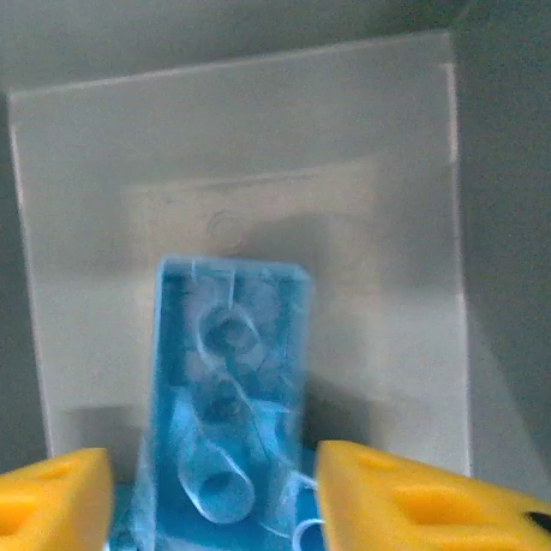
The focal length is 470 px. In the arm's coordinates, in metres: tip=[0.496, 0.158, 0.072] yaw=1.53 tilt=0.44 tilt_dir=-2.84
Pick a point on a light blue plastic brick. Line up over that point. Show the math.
Light blue plastic brick: at (225, 396)
Where the gripper would land: (236, 403)
Offset right in the picture ~ 0.000 m
Offset up in the picture ~ 0.008 m
Picture right, in the arm's axes = (cos(yaw), sin(yaw)) = (cos(1.53), sin(1.53)) = (0.041, 0.999)
Picture up, in the arm's axes = (-sin(yaw), cos(yaw)) = (-0.999, 0.041)
Move = offset right * picture right + offset up * picture up = 0.000 * (0.041, 0.999) + 0.008 * (-0.999, 0.041) = (-0.008, 0.000) m
Goal = tip + move = (0.496, 0.158) + (-0.008, 0.000) = (0.488, 0.158) m
Distance to move = sqrt((-0.008)**2 + 0.000**2) = 0.008 m
Lined up already (within 0.02 m)? 0.008 < 0.02, so yes
